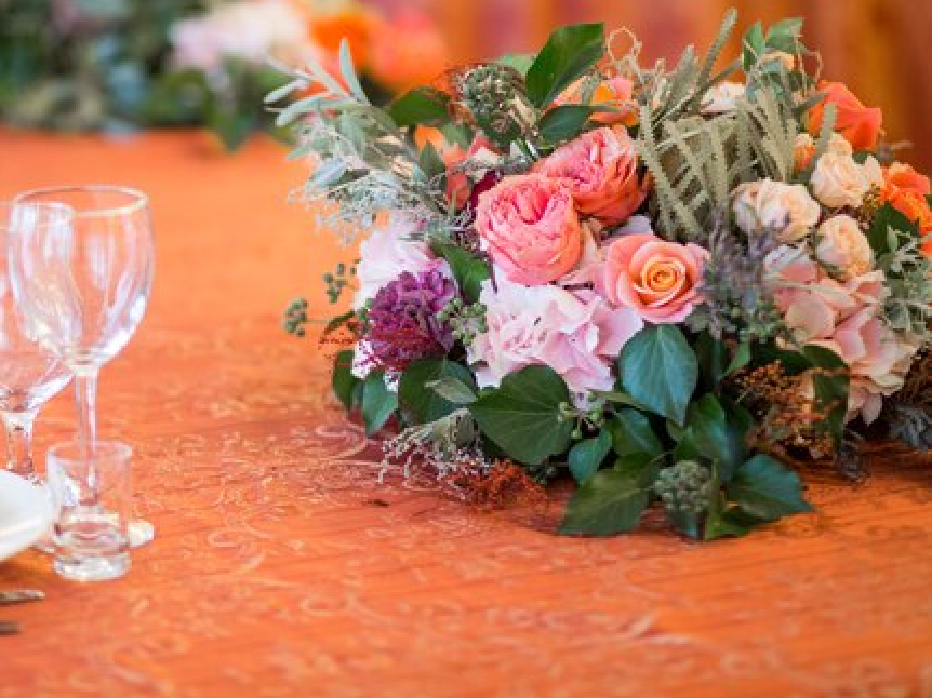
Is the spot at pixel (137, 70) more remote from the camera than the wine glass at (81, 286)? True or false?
true

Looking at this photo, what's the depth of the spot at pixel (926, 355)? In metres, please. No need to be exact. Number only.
1.7

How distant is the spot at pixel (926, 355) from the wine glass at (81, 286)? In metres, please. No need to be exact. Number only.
0.5

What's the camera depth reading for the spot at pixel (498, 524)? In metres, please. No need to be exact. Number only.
1.6

